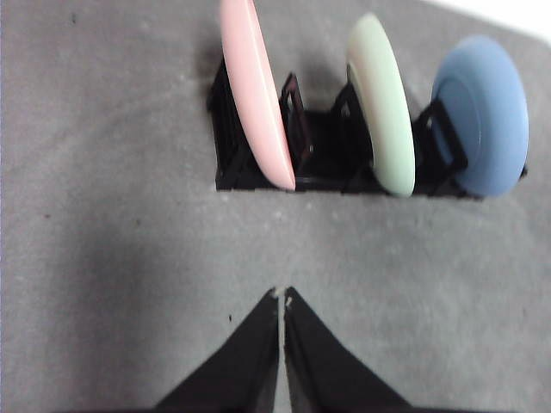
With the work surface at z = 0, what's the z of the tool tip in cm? 24.0 centimeters
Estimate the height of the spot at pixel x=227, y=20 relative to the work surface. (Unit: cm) 15.6 centimeters
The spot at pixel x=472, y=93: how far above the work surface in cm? 14.1 centimeters
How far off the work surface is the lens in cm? 35.2 centimeters
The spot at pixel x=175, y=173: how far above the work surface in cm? 0.0 centimeters
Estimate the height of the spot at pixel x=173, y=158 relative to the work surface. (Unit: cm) 0.0 centimeters
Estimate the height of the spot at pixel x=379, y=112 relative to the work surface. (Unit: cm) 13.5 centimeters
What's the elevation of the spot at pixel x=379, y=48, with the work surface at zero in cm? 16.5 centimeters
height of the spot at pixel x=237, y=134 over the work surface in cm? 7.6 centimeters
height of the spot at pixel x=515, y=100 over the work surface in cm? 17.4 centimeters
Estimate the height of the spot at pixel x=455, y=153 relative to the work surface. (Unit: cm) 6.7 centimeters
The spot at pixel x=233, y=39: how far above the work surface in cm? 15.3 centimeters
